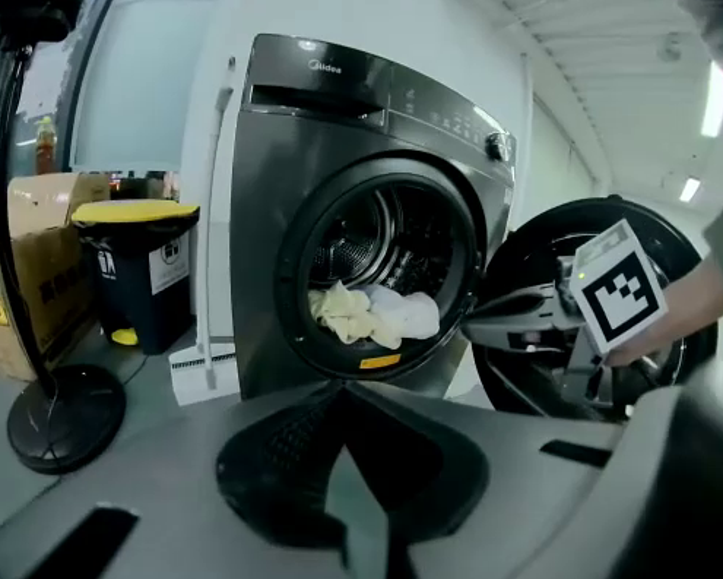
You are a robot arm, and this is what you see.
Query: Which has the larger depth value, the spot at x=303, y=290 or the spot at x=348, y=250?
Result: The spot at x=348, y=250.
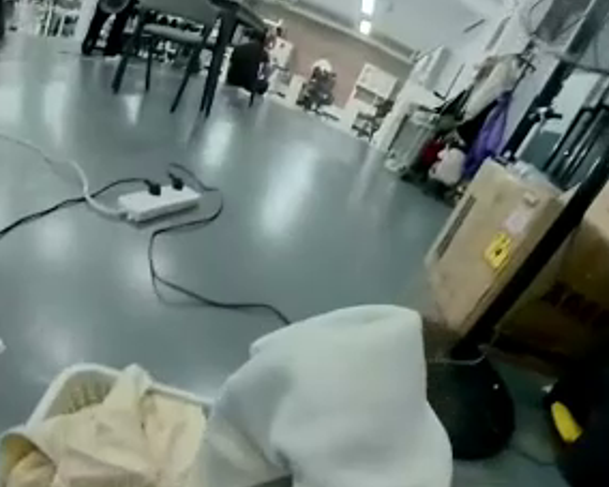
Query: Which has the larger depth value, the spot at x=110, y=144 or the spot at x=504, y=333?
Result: The spot at x=110, y=144.
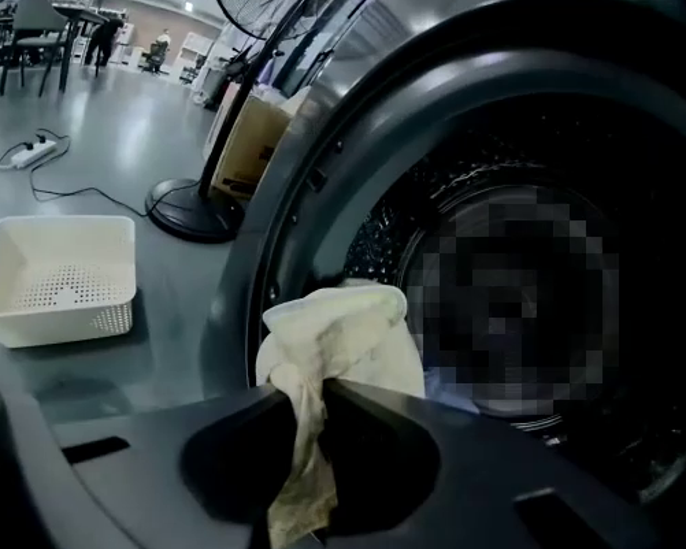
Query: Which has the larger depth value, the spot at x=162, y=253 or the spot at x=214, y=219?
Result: The spot at x=214, y=219.
